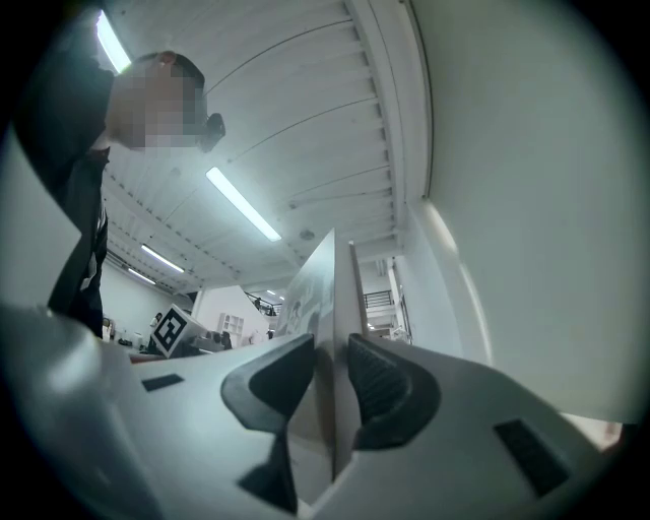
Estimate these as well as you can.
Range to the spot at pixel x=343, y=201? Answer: 1.87 meters
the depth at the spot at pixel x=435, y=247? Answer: 1.17 meters
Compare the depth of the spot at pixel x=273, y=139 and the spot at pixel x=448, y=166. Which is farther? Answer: The spot at pixel x=273, y=139
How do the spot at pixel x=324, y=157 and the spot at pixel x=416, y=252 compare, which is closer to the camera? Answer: The spot at pixel x=324, y=157
